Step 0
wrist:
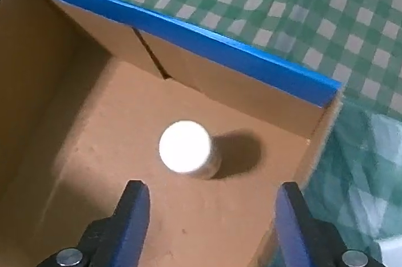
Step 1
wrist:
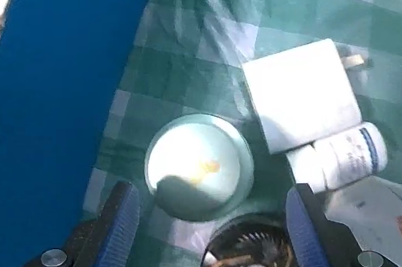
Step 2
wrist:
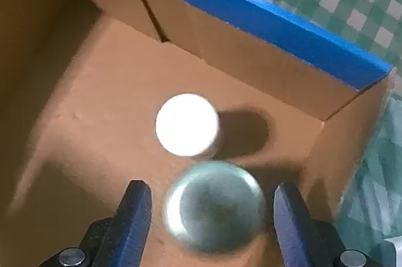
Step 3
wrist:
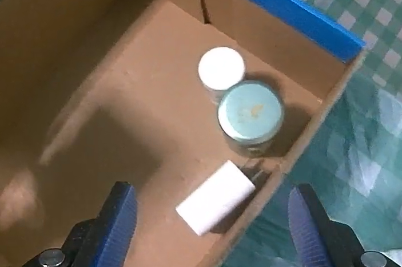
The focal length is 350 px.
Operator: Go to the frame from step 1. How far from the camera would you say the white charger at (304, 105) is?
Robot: 0.168 m
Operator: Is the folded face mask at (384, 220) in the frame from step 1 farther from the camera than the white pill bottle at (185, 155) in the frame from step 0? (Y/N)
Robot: N
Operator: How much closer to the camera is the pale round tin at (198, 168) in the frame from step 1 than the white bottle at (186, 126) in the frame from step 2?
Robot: 0.041 m
